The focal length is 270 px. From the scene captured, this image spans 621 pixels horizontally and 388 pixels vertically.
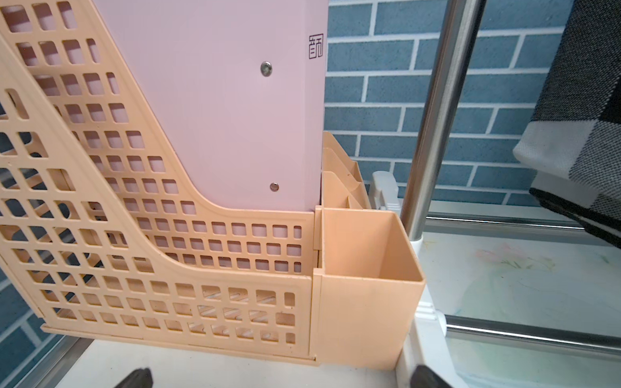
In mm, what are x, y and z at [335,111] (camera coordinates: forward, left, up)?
(427, -34, 114)

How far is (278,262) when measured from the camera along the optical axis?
269mm

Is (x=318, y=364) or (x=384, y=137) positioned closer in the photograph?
(x=318, y=364)

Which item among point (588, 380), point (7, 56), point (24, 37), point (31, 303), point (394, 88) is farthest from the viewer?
point (394, 88)

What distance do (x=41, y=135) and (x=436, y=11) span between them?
42.8cm

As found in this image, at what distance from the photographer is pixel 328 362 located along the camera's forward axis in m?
0.202

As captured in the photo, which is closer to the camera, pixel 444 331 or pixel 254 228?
pixel 444 331

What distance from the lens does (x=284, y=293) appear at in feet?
0.592

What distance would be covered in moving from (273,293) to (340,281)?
5.0 centimetres

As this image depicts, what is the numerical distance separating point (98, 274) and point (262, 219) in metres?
0.136

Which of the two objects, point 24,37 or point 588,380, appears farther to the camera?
point 588,380

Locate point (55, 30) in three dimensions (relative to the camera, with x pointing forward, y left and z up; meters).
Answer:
(0.176, 0.177, 0.106)

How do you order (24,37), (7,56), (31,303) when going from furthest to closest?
(31,303)
(24,37)
(7,56)

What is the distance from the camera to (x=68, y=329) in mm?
211

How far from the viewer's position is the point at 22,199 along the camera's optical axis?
157 mm

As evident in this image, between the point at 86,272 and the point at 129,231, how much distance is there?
0.230ft

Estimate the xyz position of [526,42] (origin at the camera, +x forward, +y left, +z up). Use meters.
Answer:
(0.393, -0.269, 0.176)

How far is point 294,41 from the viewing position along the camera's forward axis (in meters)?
0.183

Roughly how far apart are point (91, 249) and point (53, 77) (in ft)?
0.418

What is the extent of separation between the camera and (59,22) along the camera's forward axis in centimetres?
17.4

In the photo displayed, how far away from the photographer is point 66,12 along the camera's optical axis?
17.2cm

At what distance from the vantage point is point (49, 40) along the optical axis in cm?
17.8

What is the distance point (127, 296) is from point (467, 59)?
30.0 centimetres
